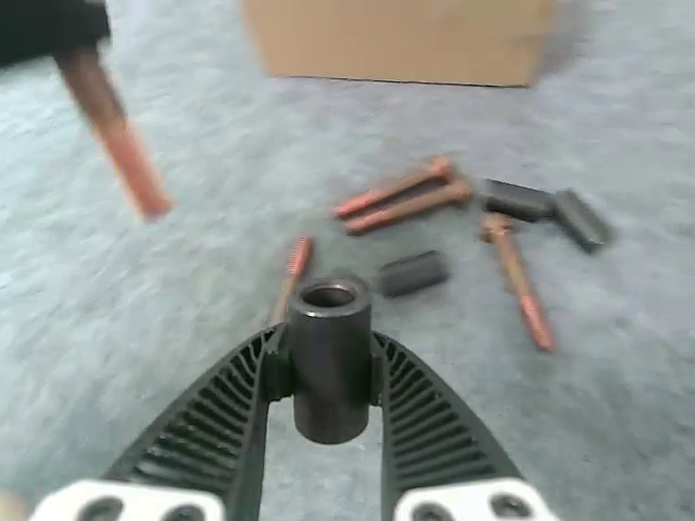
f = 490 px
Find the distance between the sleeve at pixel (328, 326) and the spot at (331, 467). About 14.9 centimeters.
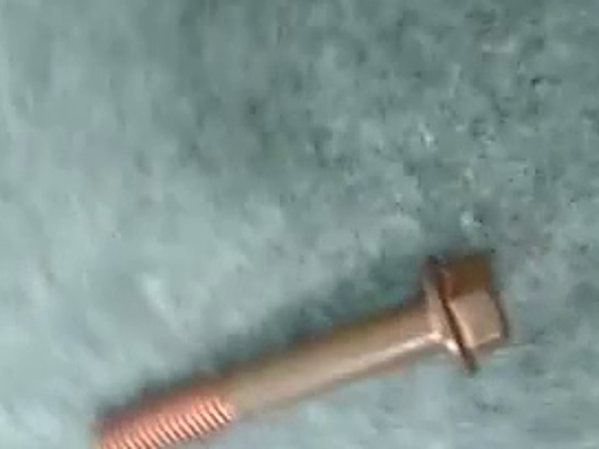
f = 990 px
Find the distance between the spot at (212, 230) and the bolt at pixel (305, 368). About 2.8 centimeters.
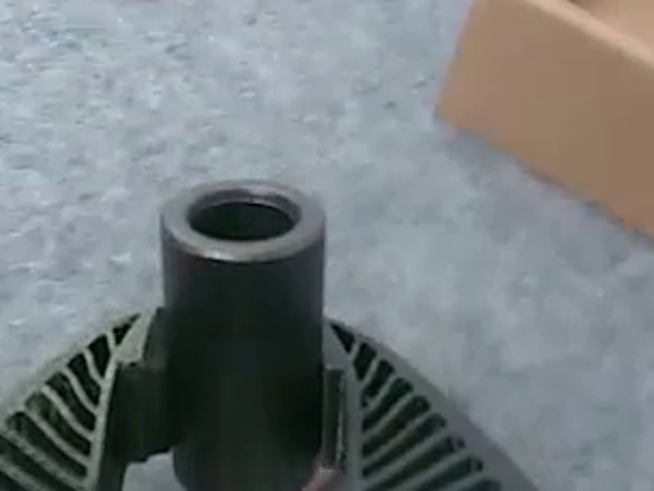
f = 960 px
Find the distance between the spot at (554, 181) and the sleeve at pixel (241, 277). About 27.4 centimeters.
